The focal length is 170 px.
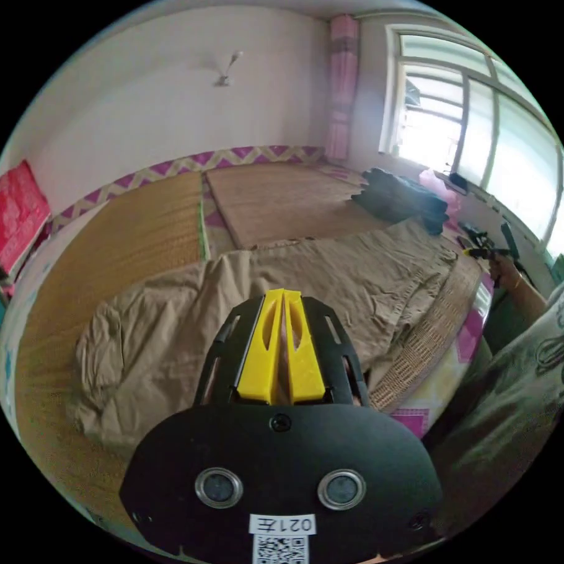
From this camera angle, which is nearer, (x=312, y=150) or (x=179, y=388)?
(x=179, y=388)

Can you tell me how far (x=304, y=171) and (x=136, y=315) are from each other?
1600 mm

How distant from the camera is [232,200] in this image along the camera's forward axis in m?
0.752

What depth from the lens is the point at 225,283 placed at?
325mm

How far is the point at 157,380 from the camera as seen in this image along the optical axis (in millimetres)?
188

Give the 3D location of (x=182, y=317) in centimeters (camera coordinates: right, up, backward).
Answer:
(-17.2, -6.0, -27.0)

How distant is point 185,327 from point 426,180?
1462 mm

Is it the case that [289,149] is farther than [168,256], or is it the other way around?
[289,149]

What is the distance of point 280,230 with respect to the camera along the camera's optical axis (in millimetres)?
538

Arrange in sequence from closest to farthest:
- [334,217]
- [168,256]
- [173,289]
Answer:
1. [173,289]
2. [168,256]
3. [334,217]

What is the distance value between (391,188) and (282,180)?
70.1cm

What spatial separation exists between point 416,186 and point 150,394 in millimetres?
1099

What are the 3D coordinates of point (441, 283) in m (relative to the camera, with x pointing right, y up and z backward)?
(0.485, 0.001, -0.396)

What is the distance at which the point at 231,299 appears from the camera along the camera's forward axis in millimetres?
306

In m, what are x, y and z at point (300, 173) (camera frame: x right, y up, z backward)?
(0.145, 0.890, -1.278)

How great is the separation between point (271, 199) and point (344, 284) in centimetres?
58.1

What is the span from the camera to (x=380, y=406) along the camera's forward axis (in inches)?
7.76

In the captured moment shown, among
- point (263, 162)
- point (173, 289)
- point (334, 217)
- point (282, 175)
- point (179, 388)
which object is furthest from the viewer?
point (263, 162)

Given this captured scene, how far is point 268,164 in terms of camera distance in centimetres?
159.6

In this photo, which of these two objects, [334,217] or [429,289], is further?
[334,217]

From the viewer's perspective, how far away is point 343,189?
98.9 centimetres

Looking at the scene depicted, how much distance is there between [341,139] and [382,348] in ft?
7.444

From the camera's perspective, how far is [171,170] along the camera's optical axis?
1370mm
